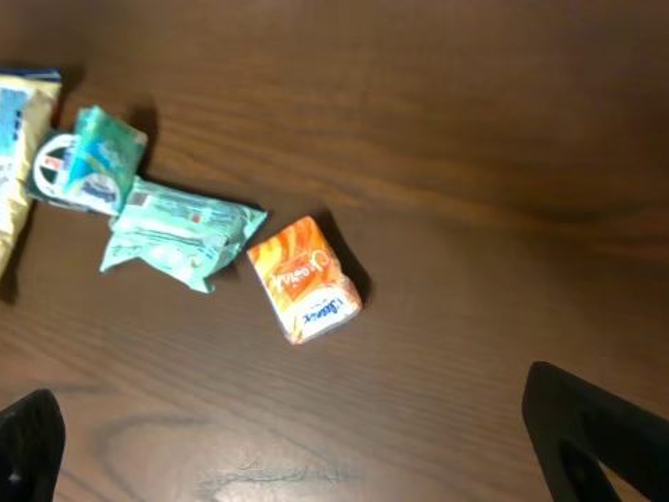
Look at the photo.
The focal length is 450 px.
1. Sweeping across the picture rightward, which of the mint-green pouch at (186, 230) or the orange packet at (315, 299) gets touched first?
The mint-green pouch
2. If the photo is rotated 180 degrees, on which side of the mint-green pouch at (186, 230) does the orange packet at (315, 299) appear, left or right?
Left
